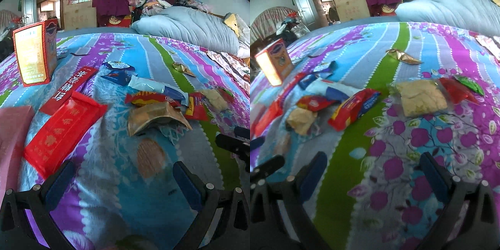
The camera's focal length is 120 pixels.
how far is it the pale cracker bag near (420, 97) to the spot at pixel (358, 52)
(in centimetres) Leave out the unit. 23.8
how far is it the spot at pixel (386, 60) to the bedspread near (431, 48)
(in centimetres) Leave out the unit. 15.5
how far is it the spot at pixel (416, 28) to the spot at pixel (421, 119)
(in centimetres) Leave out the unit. 51.4
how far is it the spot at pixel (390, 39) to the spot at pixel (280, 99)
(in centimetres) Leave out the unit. 37.6
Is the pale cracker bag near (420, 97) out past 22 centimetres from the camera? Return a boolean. False
